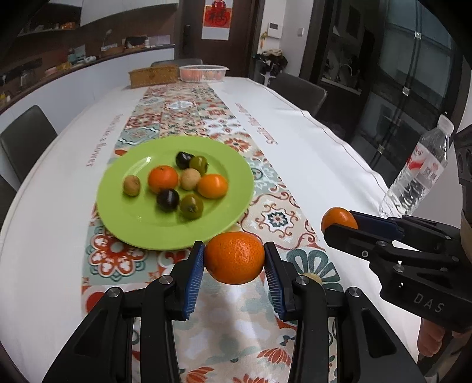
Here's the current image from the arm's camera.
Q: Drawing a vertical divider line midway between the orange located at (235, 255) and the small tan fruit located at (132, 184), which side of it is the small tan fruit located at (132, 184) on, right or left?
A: left
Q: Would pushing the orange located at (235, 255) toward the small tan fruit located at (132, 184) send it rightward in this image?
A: no
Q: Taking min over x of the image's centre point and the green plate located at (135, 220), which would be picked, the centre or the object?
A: the object
